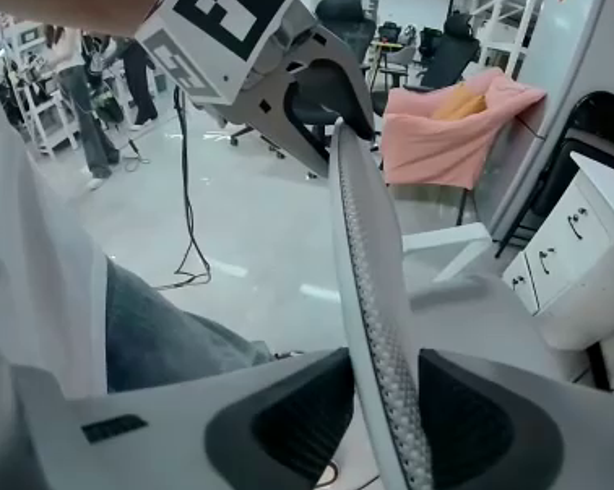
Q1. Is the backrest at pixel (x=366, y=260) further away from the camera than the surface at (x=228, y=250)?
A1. No

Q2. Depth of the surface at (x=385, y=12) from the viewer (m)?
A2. 4.401 m

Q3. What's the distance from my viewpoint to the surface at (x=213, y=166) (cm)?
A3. 190.8 cm

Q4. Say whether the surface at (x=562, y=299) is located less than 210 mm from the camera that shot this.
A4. No

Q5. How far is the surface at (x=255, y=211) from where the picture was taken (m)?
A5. 1.503 m

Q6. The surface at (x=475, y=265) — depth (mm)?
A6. 1096 mm

